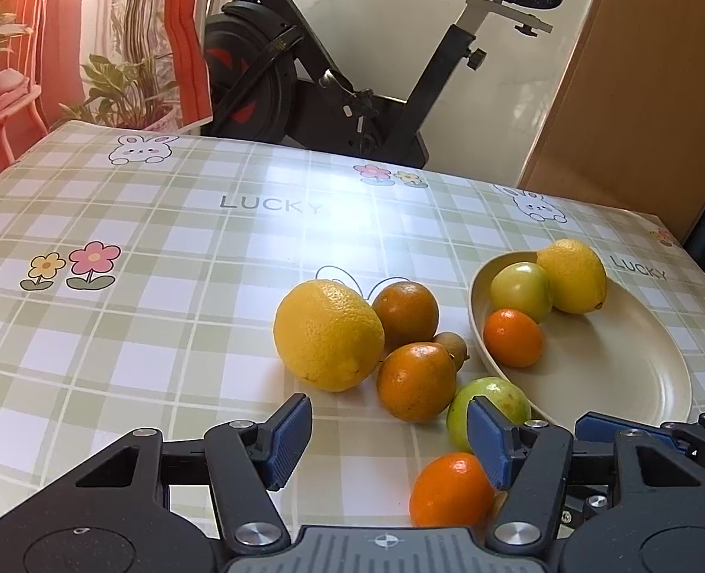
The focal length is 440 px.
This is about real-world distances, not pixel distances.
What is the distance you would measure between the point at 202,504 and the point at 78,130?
0.475 meters

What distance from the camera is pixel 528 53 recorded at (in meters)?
1.150

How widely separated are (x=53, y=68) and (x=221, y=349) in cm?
82.9

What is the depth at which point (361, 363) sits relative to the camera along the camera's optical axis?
0.216 meters

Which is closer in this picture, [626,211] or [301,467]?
[301,467]

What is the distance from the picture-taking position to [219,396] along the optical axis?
22.6 cm

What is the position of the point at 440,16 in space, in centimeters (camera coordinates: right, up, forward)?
(24.5, 80.2, 110.9)

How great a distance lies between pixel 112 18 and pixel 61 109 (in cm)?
23.4

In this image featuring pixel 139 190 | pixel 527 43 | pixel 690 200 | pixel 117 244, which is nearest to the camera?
pixel 117 244

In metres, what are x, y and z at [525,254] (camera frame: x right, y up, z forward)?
(0.141, 0.027, 0.343)

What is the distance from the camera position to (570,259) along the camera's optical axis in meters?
0.304

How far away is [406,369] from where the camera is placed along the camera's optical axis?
0.216 meters

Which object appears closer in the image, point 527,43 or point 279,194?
point 279,194

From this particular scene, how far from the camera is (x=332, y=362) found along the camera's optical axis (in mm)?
212

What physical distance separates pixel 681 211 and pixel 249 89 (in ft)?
3.494

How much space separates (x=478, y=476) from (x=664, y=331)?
0.242 m

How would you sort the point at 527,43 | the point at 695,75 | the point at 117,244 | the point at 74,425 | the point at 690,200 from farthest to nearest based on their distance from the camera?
1. the point at 527,43
2. the point at 690,200
3. the point at 695,75
4. the point at 117,244
5. the point at 74,425

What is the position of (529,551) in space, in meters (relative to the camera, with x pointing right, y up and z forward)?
(0.025, -0.039, 0.052)

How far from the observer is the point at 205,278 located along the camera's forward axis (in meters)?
0.292

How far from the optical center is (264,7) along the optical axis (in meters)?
0.979

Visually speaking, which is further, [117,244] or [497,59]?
[497,59]

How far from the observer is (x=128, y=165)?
0.390m

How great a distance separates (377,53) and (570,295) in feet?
3.935
